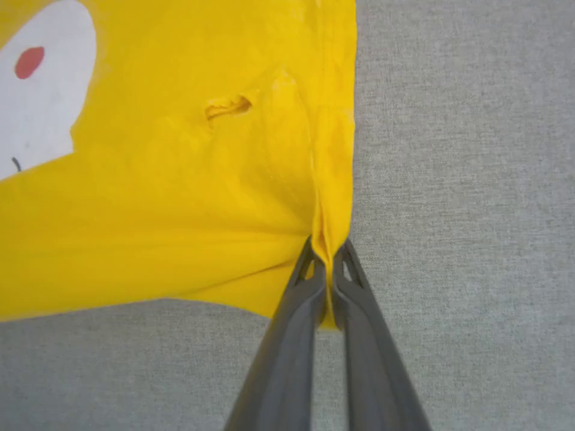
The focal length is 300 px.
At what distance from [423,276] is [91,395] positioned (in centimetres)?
18.1

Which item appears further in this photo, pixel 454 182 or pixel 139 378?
pixel 139 378

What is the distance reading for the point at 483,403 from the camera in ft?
0.410

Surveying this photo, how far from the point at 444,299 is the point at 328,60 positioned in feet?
0.411

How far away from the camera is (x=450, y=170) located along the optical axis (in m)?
0.134

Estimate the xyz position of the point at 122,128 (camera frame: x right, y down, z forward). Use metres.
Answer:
(-0.083, -0.044, 0.158)

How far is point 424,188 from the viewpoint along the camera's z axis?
135mm

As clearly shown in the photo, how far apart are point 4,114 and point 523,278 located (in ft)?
0.950

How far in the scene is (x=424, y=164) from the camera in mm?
136

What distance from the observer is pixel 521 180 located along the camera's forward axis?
129 mm

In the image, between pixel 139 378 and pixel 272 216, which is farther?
pixel 139 378

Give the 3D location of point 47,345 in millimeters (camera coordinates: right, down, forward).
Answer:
(-128, 70, 167)

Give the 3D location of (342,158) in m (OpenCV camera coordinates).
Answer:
(0.024, -0.024, 0.126)

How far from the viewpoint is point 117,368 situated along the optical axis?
0.159 metres

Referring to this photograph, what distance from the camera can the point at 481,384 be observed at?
0.126 metres

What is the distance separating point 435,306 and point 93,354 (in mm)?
174

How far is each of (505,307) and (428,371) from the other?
4.6 centimetres

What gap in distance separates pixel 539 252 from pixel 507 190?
0.106ft

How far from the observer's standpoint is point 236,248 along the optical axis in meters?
0.135

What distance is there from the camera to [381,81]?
144 millimetres
